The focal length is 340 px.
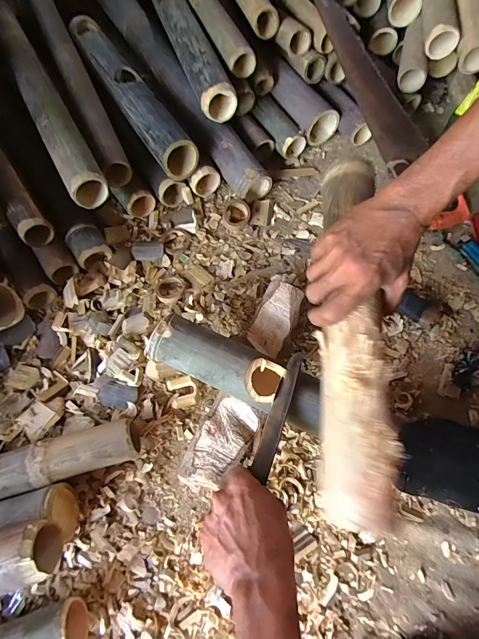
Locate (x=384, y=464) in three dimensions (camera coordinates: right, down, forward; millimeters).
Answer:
(125, 125, 291)

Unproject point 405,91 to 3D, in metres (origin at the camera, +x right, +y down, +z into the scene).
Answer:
(0.336, -0.462, 0.684)

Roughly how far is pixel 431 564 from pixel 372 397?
32.5cm

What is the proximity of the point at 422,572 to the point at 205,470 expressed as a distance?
0.318m

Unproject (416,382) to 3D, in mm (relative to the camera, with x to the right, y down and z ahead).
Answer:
(283, 101, 542)

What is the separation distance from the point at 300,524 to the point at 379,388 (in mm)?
281

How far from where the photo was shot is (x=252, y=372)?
1.498ft

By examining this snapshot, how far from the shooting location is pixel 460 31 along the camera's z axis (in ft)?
2.012

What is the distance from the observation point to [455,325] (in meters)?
0.568

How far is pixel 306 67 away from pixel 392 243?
547 millimetres

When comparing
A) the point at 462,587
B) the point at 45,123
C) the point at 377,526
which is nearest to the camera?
the point at 377,526

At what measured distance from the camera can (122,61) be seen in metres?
0.685

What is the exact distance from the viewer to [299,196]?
691 millimetres

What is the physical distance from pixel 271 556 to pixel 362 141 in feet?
2.436

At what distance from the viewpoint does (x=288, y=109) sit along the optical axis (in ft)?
2.318

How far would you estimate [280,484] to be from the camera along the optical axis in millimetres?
489

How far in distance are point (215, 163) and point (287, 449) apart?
545 millimetres

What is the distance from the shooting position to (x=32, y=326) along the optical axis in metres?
0.603

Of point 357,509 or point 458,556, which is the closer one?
point 357,509

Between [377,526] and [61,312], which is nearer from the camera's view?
[377,526]

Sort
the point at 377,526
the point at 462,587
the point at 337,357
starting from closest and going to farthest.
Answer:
the point at 377,526 → the point at 337,357 → the point at 462,587

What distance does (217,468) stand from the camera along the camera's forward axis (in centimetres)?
46.3
